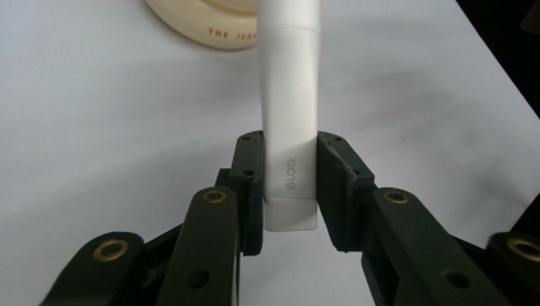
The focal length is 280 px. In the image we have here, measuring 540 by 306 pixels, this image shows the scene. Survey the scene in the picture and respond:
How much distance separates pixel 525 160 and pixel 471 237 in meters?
0.172

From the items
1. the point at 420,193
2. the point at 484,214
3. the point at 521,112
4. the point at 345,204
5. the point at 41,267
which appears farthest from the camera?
the point at 521,112

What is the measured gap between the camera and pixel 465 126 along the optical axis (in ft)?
0.957

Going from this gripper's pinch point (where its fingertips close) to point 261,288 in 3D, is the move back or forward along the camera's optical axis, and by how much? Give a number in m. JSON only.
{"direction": "forward", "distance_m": 0.032}

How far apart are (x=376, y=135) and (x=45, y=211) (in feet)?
0.704

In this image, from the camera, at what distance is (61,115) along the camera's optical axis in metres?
0.131

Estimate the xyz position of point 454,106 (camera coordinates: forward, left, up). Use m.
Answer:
(0.296, -0.198, 0.050)

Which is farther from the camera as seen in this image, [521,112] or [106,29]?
[521,112]

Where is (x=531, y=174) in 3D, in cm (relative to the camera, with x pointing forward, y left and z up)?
(32.1, -30.6, -2.4)

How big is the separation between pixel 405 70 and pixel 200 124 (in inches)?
8.76

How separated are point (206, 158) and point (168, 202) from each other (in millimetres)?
31

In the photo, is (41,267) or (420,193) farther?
(420,193)

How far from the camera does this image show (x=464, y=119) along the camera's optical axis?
0.296 metres

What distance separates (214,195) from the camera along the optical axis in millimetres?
71

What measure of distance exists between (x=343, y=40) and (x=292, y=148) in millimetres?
195

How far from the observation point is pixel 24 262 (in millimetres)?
108

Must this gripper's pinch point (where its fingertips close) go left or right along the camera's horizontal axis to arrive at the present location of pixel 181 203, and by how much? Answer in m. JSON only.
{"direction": "left", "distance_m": 0.055}

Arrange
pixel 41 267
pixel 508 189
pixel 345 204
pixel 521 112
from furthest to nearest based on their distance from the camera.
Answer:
pixel 521 112 → pixel 508 189 → pixel 41 267 → pixel 345 204

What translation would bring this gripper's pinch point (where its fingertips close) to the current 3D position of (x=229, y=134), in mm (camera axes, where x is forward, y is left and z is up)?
(55, 34, 13)

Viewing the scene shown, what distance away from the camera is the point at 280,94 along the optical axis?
8.9cm

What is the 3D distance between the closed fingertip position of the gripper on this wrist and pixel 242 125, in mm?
70

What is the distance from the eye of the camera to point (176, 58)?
16.9 cm

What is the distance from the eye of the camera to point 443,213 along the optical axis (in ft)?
0.749

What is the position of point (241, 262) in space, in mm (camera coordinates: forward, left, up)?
(144, 15, -57)

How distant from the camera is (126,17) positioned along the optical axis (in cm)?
16.4

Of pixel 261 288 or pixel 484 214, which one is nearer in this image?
pixel 261 288

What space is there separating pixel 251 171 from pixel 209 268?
0.034m
